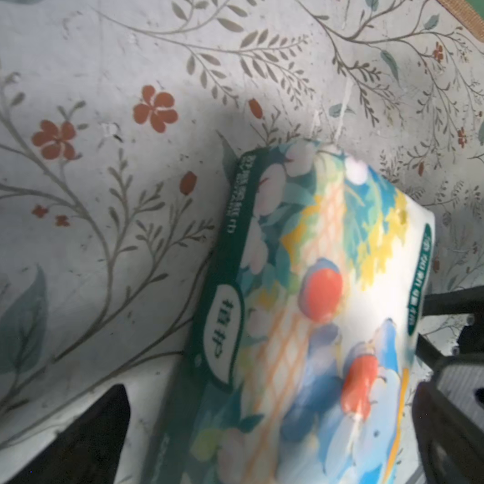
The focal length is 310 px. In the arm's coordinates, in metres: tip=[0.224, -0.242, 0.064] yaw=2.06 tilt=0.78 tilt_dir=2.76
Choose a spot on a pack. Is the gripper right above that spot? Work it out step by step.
Pack: at (305, 302)
Spot straight below the gripper: (269, 398)
Error right in the picture: about 0.011 m
Error up in the picture: about 0.027 m
Picture right, in the arm's axes = (cos(yaw), sin(yaw)) = (cos(2.06), sin(2.06)) = (-0.470, 0.883)
Picture up, in the arm's axes = (-sin(yaw), cos(yaw)) = (-0.883, -0.470)
Move = error right * picture right + error up * picture up = 0.011 * (-0.470, 0.883) + 0.027 * (-0.883, -0.470) = (-0.029, -0.003) m
Goal = tip + move = (0.224, -0.242) + (-0.029, -0.003) = (0.195, -0.245) m
Length of the move = sqrt((-0.029)^2 + (-0.003)^2) = 0.029 m
Lined up (within 0.02 m)? 0.029 >= 0.02, so no
